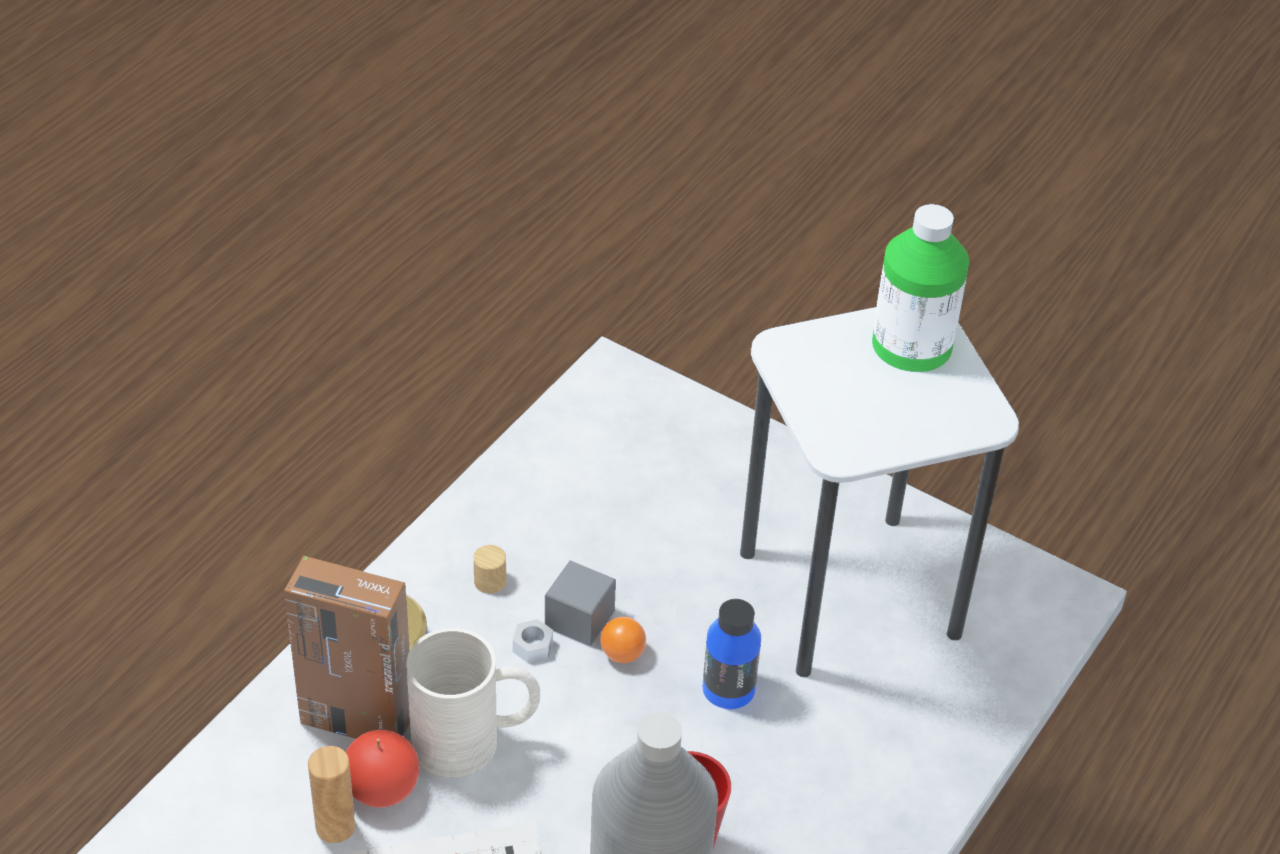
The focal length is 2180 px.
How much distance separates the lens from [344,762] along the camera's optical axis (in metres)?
1.706

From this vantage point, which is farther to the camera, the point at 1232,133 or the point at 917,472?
the point at 1232,133

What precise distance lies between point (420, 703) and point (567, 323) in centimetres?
142.7

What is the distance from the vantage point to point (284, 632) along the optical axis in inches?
106.72

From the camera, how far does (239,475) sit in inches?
113.93

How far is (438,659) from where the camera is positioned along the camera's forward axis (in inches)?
70.86

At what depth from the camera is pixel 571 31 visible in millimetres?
3625

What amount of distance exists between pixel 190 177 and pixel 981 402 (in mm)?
1866

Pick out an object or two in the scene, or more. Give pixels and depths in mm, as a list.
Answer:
- block [580,603]: 1884 mm
- ball [623,639]: 1871 mm

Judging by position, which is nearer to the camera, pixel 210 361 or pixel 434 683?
pixel 434 683

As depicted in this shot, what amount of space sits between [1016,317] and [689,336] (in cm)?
48.1

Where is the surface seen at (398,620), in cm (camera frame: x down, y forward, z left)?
(15.4, 173.3, 19.2)

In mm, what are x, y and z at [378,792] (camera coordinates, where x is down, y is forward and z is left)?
(293, 1749, 210)

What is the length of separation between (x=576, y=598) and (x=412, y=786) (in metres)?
0.227

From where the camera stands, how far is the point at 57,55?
352.6 centimetres

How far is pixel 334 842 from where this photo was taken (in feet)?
5.764

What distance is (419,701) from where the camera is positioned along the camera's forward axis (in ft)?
5.735

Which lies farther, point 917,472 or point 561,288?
point 561,288
